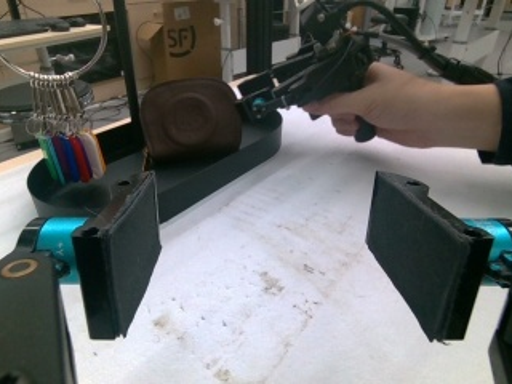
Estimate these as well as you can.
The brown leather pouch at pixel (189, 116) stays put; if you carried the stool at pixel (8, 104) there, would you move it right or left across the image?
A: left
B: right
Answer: B: right
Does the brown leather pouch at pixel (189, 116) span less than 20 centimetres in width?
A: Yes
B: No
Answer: A: Yes
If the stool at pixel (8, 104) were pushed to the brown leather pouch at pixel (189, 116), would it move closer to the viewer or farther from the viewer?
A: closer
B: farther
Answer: A: closer
